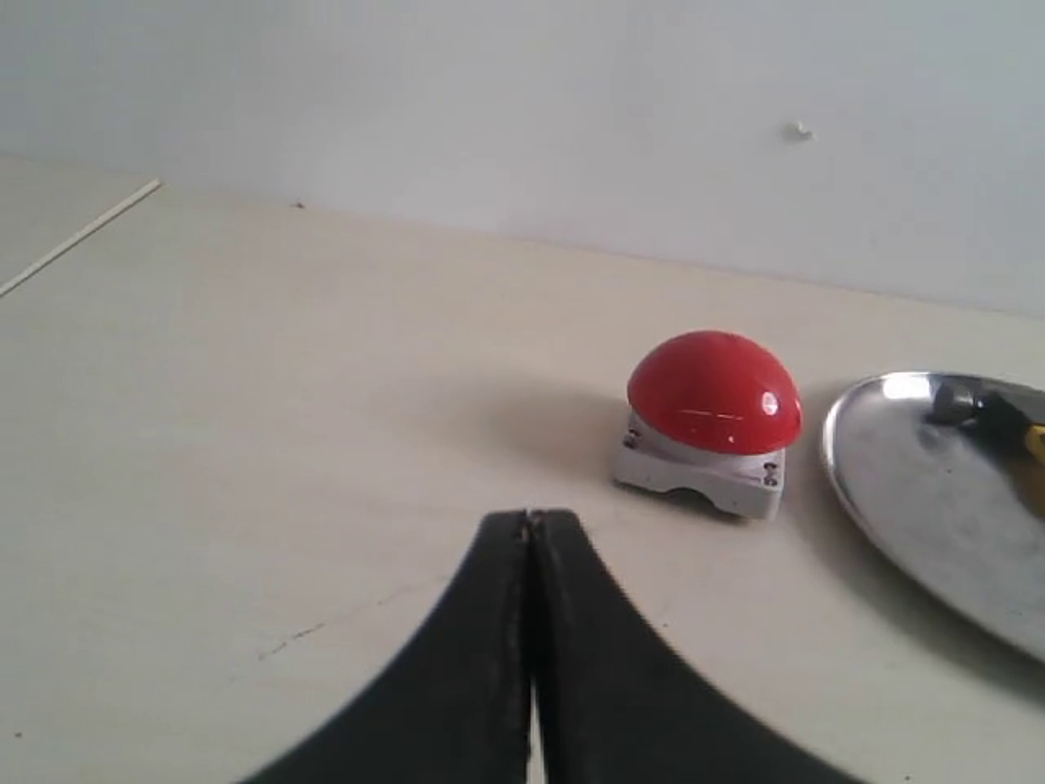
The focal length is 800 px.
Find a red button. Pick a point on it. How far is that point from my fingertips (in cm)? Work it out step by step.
Where the fingertips would meet: pixel (530, 569), depth ≈ 12.0 cm
Red button: pixel (714, 394), depth ≈ 35.3 cm
Ahead = object depth - fingertip depth = 35.3 - 12.0 = 23.3 cm
Right of the fingertips ≈ 8.4 cm
Down from the fingertips ≈ -1.5 cm
Distance = sqrt(ahead^2 + right^2 + down^2) = sqrt(23.3^2 + 8.4^2 + (-1.5)^2) = 24.8 cm
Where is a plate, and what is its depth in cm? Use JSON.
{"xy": [913, 490], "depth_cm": 43.5}
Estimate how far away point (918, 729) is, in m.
0.315
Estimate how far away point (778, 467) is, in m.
0.369
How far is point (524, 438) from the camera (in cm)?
44.6
